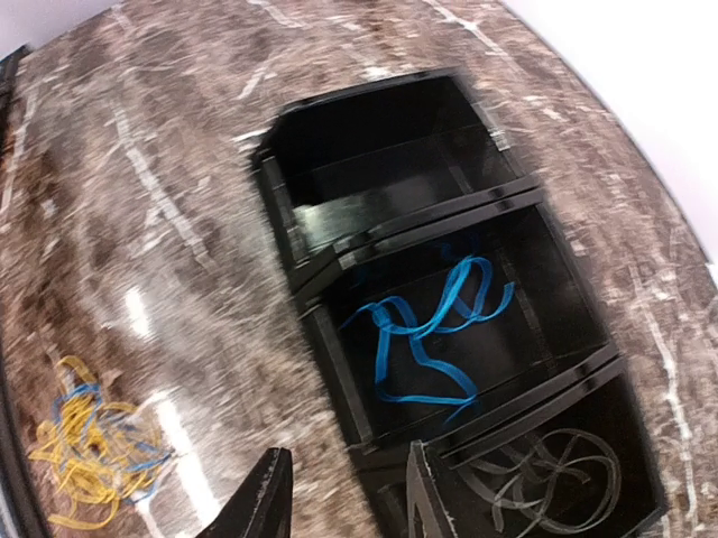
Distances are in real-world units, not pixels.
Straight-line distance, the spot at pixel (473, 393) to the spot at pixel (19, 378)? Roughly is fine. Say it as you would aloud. Sixteen inches.
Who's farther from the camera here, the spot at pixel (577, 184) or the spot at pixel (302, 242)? The spot at pixel (577, 184).
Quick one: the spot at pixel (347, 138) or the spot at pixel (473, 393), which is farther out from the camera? The spot at pixel (347, 138).
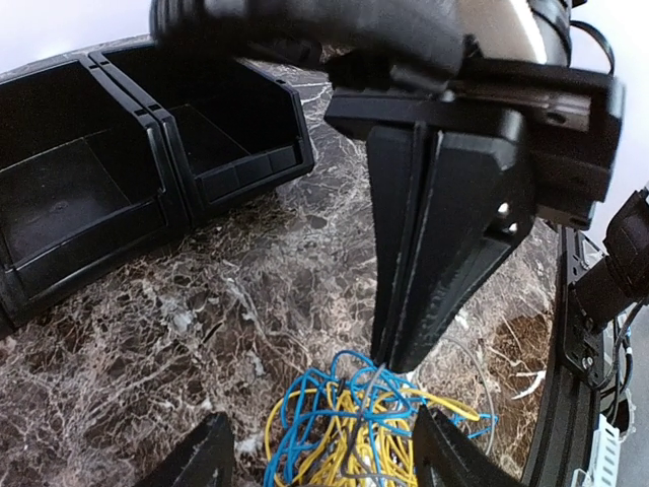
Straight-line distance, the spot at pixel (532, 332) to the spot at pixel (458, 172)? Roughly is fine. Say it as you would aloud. Eleven inches.
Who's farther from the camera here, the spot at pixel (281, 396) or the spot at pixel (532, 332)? The spot at pixel (532, 332).
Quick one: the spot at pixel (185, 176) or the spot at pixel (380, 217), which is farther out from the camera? The spot at pixel (185, 176).
